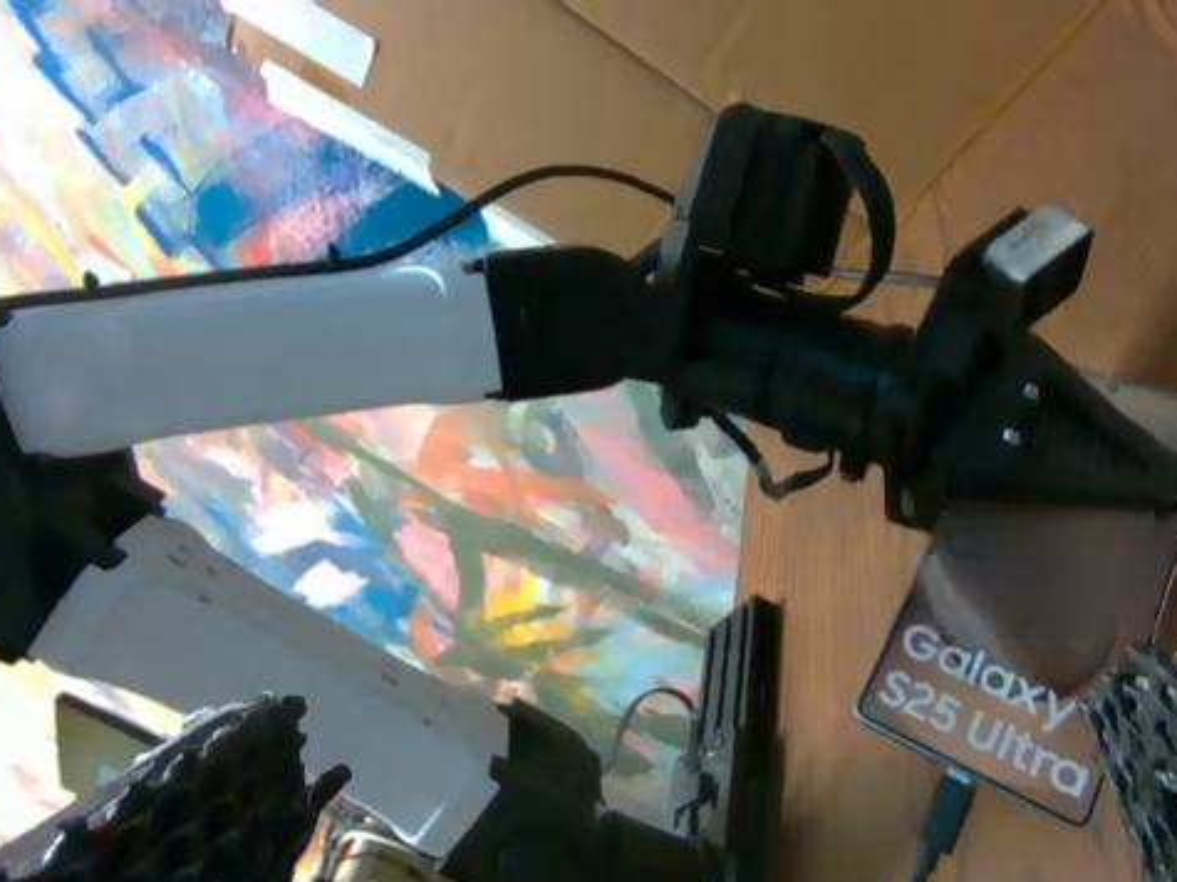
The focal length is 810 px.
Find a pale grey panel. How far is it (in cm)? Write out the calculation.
Position in the image: (187, 630)
Opposite edges: (83, 578), (491, 781)
Span in the image = √((491 - 83)² + (781 - 578)²) = 456 px
Real span ≈ 18.9 cm
Depth = focal length · real span / span in the image = 810 · 18.9 / 456 = 33.6 cm
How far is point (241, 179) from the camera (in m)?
0.852
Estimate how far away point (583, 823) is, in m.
0.393
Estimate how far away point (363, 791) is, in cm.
35.1
